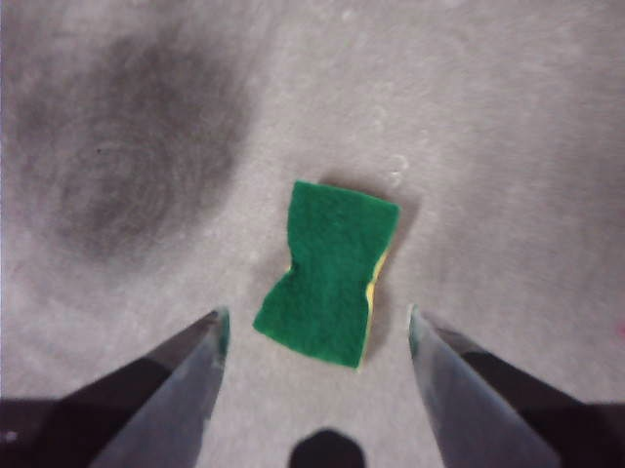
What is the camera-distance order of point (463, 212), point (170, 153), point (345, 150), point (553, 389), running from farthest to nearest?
point (170, 153) > point (345, 150) > point (463, 212) > point (553, 389)

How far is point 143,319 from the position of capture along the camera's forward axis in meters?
0.312

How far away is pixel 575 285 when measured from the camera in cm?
26.2

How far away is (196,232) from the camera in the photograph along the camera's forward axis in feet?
1.040

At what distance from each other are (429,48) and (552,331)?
204mm

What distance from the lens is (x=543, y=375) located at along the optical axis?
25.6cm

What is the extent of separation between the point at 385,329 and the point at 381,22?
219 millimetres

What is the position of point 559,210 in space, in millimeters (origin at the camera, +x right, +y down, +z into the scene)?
(147, -14, 272)

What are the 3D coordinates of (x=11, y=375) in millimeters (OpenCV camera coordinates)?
(-227, 105, 323)

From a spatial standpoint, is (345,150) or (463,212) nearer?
(463,212)

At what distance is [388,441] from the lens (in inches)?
2.75

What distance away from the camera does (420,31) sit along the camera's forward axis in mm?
315

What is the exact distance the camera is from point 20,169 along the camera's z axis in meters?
0.356

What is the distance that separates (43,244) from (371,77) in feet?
0.908

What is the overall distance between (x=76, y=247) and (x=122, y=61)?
0.153 meters

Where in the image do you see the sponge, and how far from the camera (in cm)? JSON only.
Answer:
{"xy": [331, 274], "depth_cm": 26.5}

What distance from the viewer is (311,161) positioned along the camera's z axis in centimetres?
31.1

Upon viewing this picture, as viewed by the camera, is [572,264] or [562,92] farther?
[562,92]
